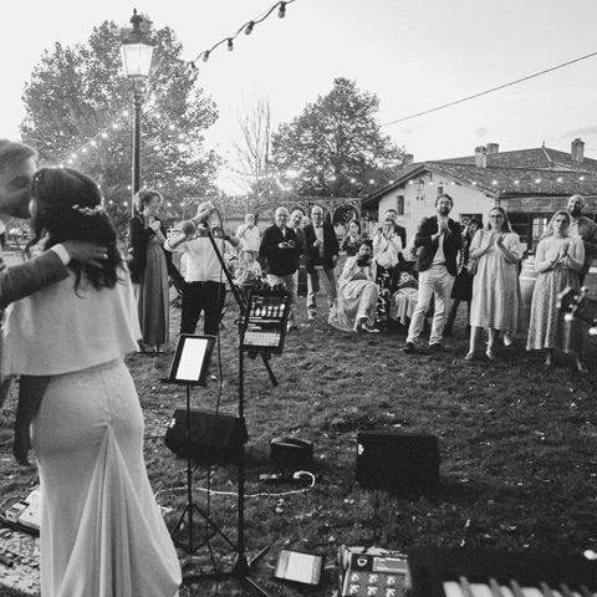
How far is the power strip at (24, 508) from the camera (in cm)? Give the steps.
Edges: (36, 486), (36, 532)
Actual span ≈ 30.3 cm
Span in pixels = 532 - 486 = 46 px
Focal length ≈ 550 px
Distance = focal length × actual span / span in pixels = 550 × 30.3 / 46 = 362.3 cm
